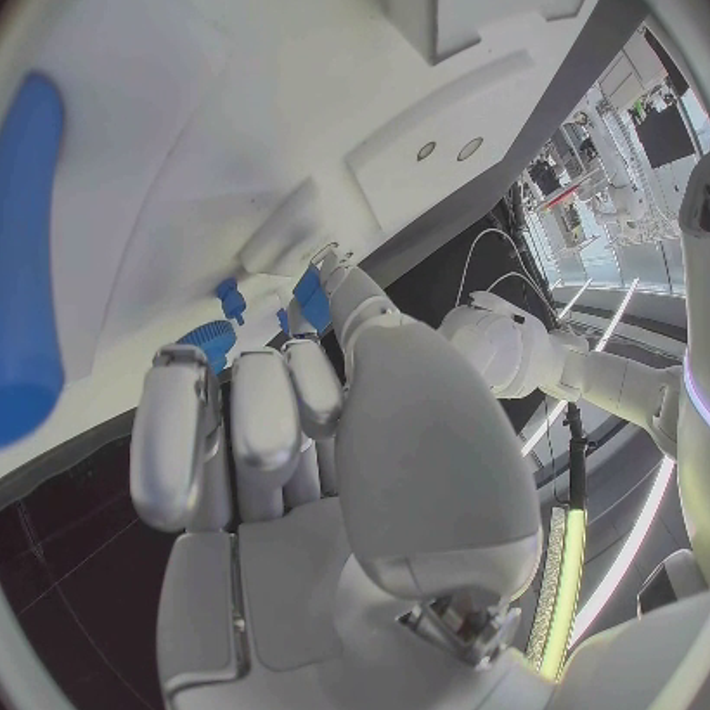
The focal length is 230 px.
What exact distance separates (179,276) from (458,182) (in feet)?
0.71

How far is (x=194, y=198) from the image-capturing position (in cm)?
6.3

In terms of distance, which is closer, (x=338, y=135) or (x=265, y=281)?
(x=338, y=135)

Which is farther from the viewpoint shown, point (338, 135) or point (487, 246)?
point (487, 246)

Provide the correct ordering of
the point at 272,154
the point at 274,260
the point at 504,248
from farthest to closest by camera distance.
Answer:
the point at 504,248, the point at 274,260, the point at 272,154

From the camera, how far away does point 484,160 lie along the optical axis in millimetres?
158

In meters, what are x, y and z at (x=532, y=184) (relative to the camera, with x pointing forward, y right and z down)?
(1.862, 1.951, -1.520)

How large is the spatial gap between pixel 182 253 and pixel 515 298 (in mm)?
770

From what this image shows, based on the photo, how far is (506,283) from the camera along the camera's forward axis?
23.22 inches

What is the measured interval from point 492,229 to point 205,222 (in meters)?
0.69

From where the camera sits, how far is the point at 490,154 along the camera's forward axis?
157 millimetres

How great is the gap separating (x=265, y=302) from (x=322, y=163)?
121 mm

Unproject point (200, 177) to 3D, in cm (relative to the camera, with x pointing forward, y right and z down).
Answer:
(5.8, -5.1, -4.6)

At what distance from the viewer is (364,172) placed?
0.10m

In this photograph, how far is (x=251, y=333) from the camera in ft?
0.76

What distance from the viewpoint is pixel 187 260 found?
85mm

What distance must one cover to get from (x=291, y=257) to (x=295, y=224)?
0.089 ft

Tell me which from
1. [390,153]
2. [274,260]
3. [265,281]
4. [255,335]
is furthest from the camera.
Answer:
[255,335]

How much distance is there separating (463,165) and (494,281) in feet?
1.81

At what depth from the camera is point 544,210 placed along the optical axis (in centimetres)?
191.6

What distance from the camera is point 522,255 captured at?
1.851 feet

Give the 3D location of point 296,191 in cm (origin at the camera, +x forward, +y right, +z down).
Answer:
(9.6, -2.7, -6.1)

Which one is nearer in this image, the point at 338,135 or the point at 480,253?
the point at 338,135
